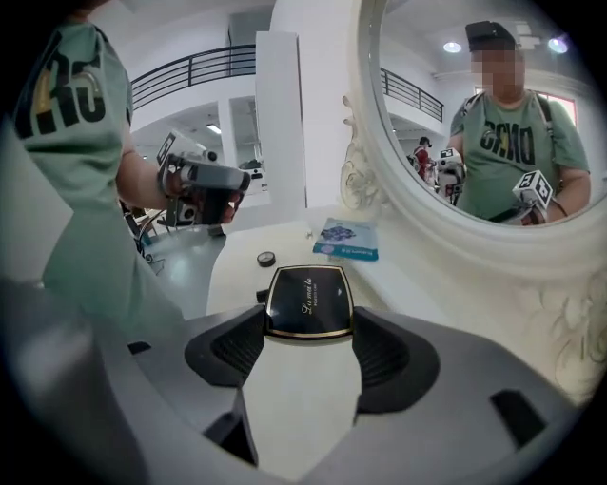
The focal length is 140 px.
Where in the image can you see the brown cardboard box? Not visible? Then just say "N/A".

N/A

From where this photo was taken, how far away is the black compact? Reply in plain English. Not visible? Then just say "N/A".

About 3.8 inches.

